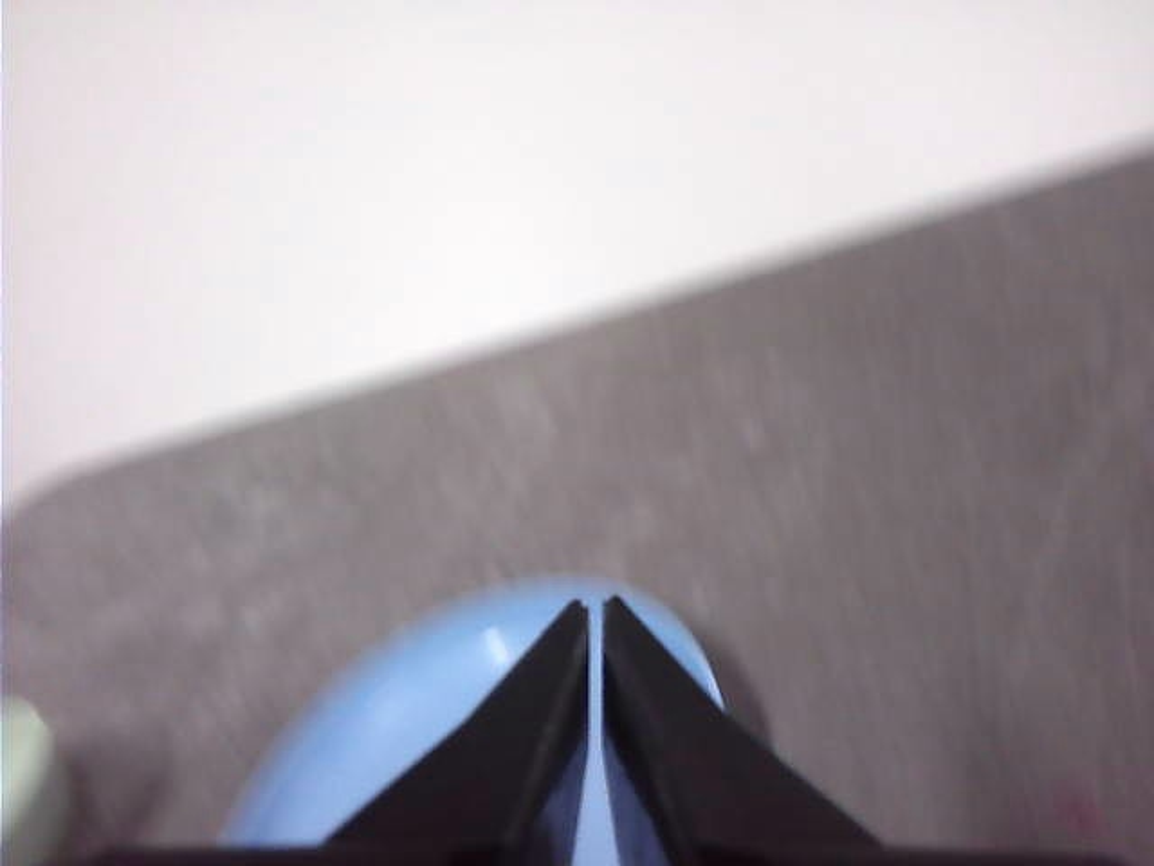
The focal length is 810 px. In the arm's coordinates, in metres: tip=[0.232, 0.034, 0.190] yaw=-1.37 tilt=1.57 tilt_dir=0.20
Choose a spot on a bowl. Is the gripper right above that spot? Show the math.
Bowl: at (20, 767)
Where the gripper would land: below the image
Offset right in the image ~ -0.311 m
Offset up in the image ~ 0.179 m
Image right, in the arm's axes = (cos(yaw), sin(yaw)) = (cos(-1.37), sin(-1.37)) = (0.199, -0.980)
Image up, in the arm's axes = (-sin(yaw), cos(yaw)) = (0.980, 0.199)
Move = offset right * image right + offset up * image up = -0.311 * (0.199, -0.980) + 0.179 * (0.980, 0.199) = (0.114, 0.340) m
Goal = tip + move = (0.232, 0.034) + (0.114, 0.340) = (0.346, 0.374) m
Distance to move = sqrt(0.114**2 + 0.340**2) = 0.359 m
Lined up (within 0.02 m)? 0.359 >= 0.02, so no
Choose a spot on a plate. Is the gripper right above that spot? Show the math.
Plate: at (417, 720)
Where the gripper would land: below the image
Offset right in the image ~ -0.144 m
Offset up in the image ~ 0.194 m
Image right, in the arm's axes = (cos(yaw), sin(yaw)) = (cos(-1.37), sin(-1.37)) = (0.199, -0.980)
Image up, in the arm's axes = (-sin(yaw), cos(yaw)) = (0.980, 0.199)
Move = offset right * image right + offset up * image up = -0.144 * (0.199, -0.980) + 0.194 * (0.980, 0.199) = (0.161, 0.180) m
Goal = tip + move = (0.232, 0.034) + (0.161, 0.180) = (0.393, 0.214) m
Distance to move = sqrt(0.161**2 + 0.180**2) = 0.241 m
Lined up (within 0.02 m)? 0.241 >= 0.02, so no
